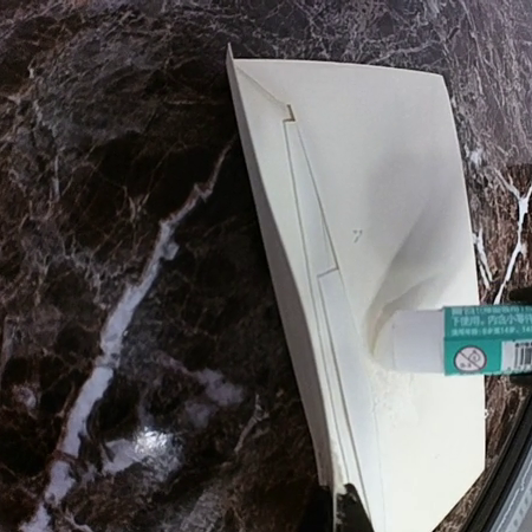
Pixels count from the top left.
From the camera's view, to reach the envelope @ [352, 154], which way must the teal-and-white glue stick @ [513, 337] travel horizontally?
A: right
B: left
B: left
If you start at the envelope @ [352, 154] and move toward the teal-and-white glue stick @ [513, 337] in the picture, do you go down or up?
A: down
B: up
A: down
